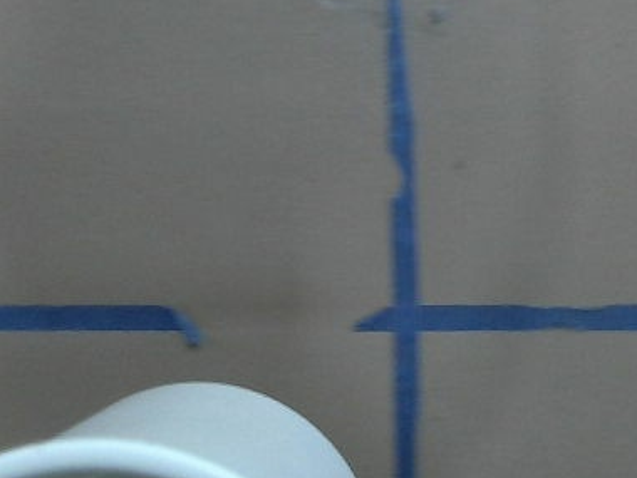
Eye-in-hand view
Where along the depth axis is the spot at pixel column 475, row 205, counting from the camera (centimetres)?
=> Around 29 centimetres
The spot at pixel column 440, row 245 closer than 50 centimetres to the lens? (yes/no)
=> Yes
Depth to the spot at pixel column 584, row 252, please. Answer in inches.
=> Around 11 inches
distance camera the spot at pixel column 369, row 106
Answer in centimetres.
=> Around 29 centimetres
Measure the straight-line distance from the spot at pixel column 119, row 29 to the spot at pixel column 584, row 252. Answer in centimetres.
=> Around 19 centimetres
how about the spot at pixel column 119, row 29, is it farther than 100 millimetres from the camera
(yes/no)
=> Yes
